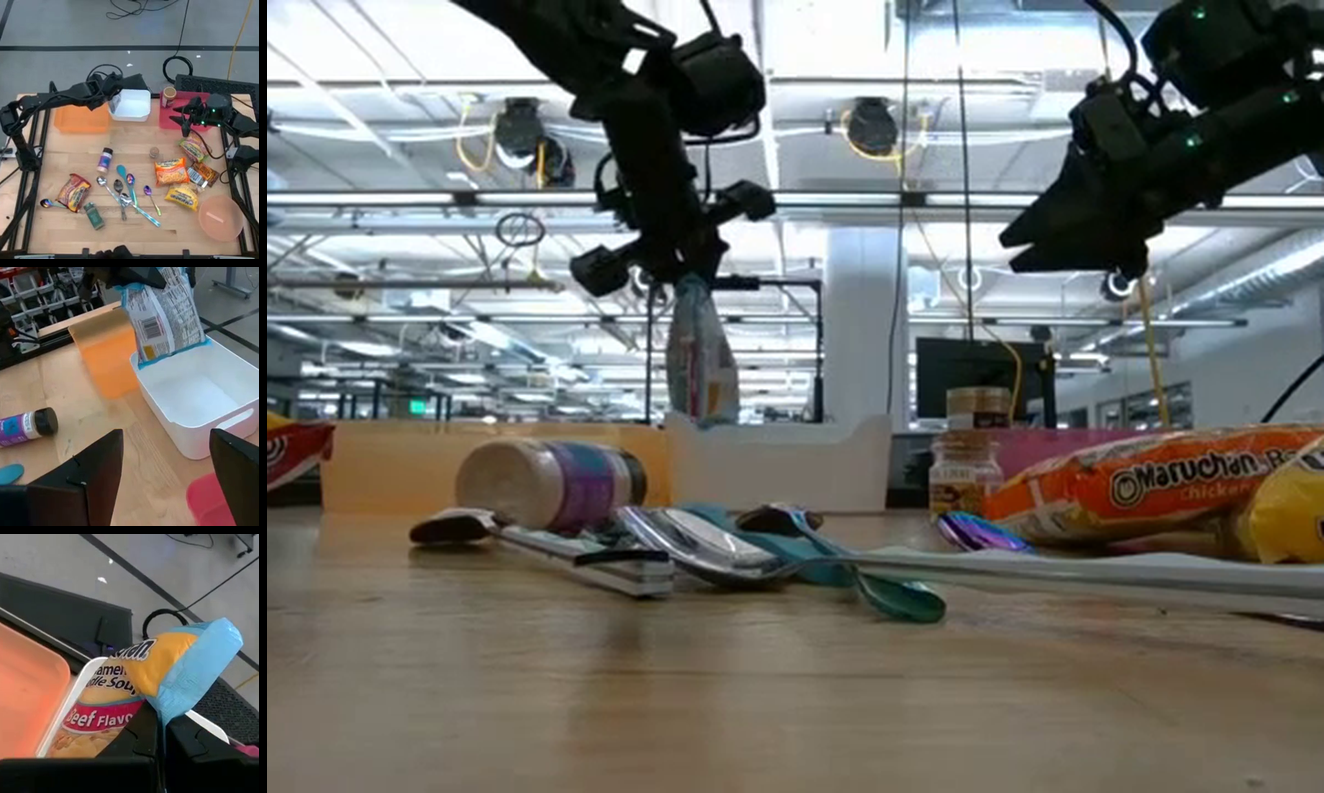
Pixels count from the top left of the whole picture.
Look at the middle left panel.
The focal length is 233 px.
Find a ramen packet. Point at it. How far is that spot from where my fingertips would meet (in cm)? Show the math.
Where the fingertips would meet: at (166, 437), depth ≈ 10.9 cm
Ramen packet: at (163, 314), depth ≈ 31.2 cm
Ahead = object depth - fingertip depth = 31.2 - 10.9 = 20.3 cm
Right of the fingertips ≈ 1.7 cm
Down from the fingertips ≈ -13.2 cm
Distance = sqrt(ahead^2 + right^2 + down^2) = sqrt(20.3^2 + 1.7^2 + (-13.2)^2) = 24.3 cm
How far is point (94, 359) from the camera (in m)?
0.560
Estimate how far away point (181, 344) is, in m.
0.329
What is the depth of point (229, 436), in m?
0.094
